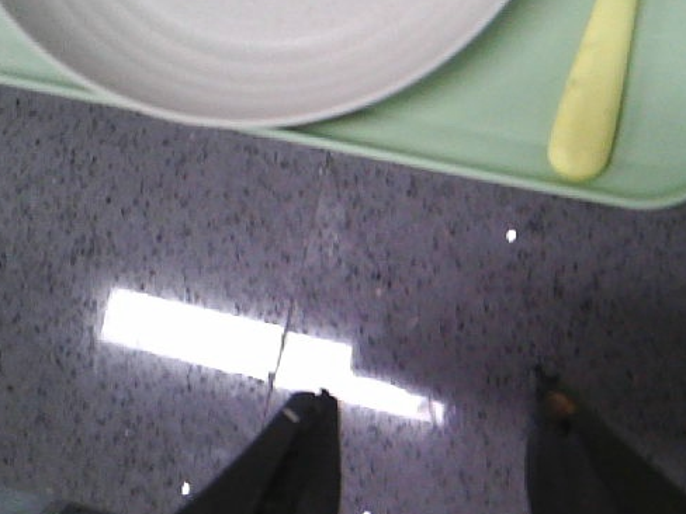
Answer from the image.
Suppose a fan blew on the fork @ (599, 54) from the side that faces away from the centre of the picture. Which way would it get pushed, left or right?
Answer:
left
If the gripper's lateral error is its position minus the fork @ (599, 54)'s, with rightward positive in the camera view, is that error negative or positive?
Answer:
negative
